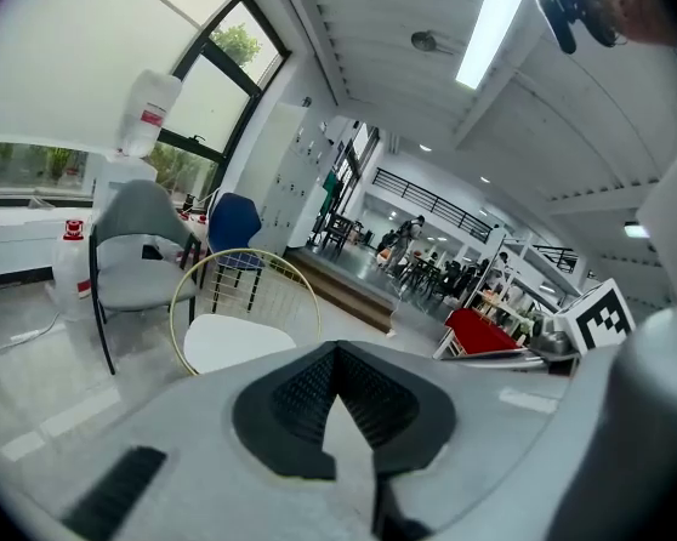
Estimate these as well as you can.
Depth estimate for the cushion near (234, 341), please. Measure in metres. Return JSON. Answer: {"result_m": 0.59}
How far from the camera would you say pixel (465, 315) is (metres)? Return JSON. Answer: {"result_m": 1.86}
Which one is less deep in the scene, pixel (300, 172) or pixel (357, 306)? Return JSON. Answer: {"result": "pixel (300, 172)"}
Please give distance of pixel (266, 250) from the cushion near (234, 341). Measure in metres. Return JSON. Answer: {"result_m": 1.67}
